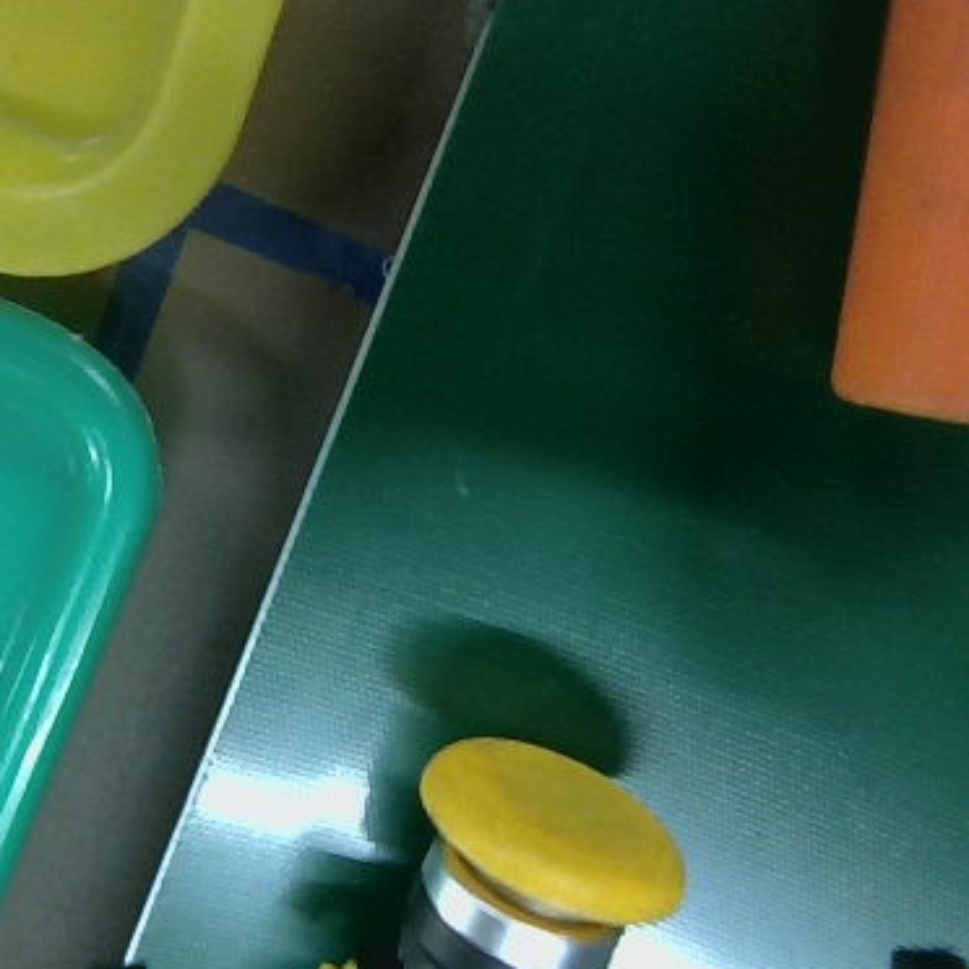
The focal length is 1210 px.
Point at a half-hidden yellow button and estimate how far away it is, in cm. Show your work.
Position in the image: (553, 832)
Edge pixels: (430, 766), (679, 904)
Size in pixels = sqrt((679 - 430)^2 + (904 - 766)^2) = 285 px
Physical size: about 3.9 cm
Depth = focal length * physical size / size in pixels = 1210 * 3.9 / 285 = 16.6 cm
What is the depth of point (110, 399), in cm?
21.2
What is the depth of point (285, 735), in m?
0.18
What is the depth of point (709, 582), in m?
0.18
